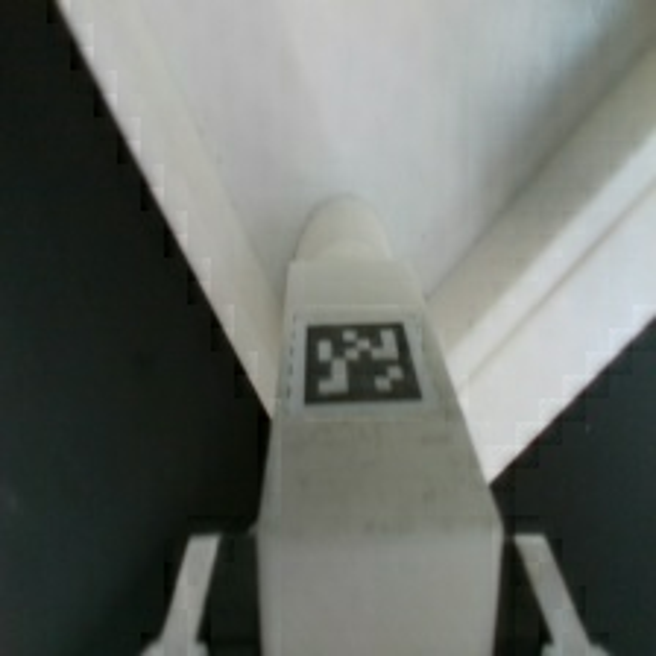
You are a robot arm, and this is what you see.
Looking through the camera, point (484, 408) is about 0.131 meters away.
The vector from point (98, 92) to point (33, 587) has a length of 0.112 meters.
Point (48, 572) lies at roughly 0.175 meters from the camera.
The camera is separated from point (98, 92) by 0.135 meters.
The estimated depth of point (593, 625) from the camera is 0.191 meters.
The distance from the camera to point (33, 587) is 0.176 meters.
